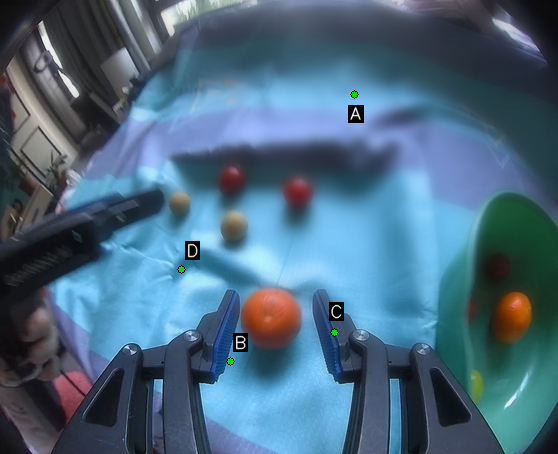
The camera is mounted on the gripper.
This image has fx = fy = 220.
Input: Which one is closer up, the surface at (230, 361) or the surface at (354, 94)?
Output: the surface at (230, 361)
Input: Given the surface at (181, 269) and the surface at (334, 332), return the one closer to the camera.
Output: the surface at (334, 332)
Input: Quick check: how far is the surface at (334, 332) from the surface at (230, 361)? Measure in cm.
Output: 11 centimeters
